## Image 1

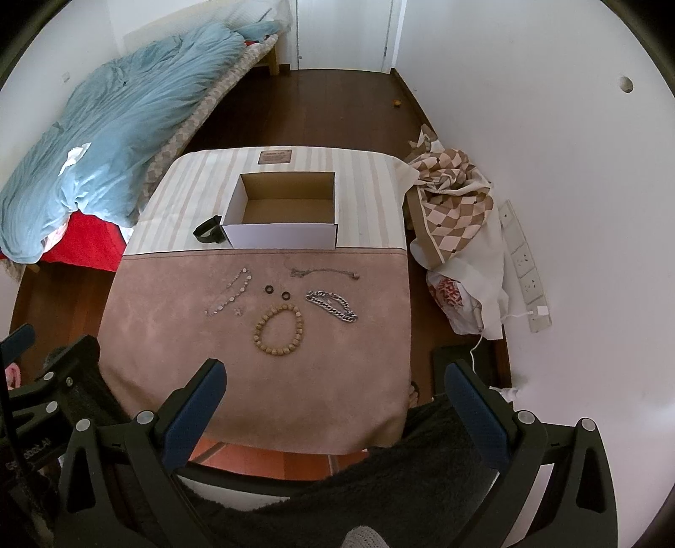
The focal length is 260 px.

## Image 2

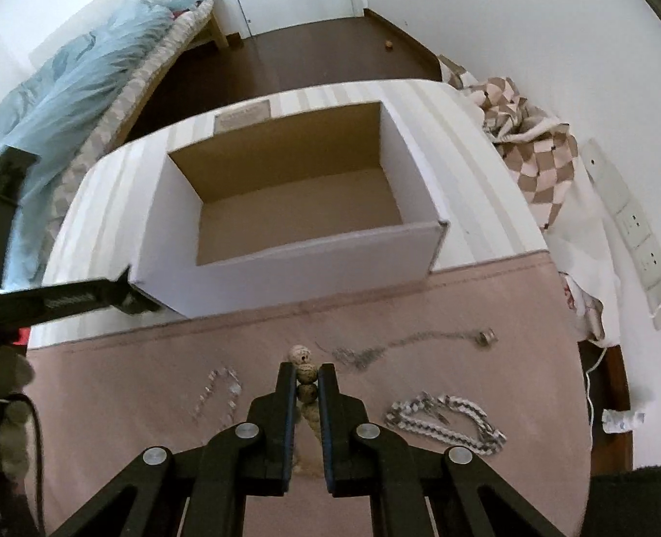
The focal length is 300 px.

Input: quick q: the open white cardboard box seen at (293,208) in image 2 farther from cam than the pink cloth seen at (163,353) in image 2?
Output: yes
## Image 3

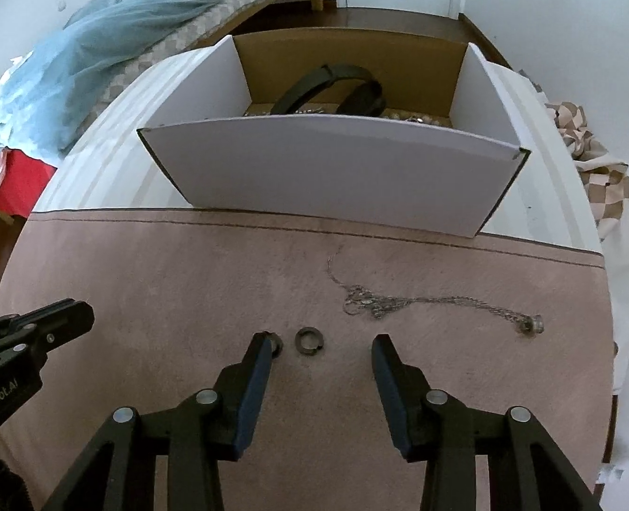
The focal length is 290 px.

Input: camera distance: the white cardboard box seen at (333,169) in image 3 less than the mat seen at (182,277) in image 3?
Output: yes
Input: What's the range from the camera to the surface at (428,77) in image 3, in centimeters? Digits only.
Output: 17.1
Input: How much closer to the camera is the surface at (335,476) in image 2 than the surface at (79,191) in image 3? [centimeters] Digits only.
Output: 15.8
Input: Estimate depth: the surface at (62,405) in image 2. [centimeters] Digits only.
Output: 18.3
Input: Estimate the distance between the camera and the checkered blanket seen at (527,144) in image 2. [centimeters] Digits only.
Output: 54.6
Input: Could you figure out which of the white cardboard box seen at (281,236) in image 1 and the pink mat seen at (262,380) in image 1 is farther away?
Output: white cardboard box
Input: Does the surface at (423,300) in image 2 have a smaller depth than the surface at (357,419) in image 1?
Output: yes
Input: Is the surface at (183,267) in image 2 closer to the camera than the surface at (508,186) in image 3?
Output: no
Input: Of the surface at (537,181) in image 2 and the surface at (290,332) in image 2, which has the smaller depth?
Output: surface at (290,332) in image 2
